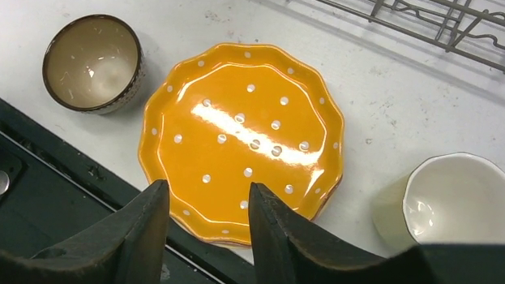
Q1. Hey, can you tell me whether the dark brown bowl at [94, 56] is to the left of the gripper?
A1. yep

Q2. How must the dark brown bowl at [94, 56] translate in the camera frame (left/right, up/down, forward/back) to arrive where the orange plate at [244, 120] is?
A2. right 174 mm, down 82 mm, back 71 mm

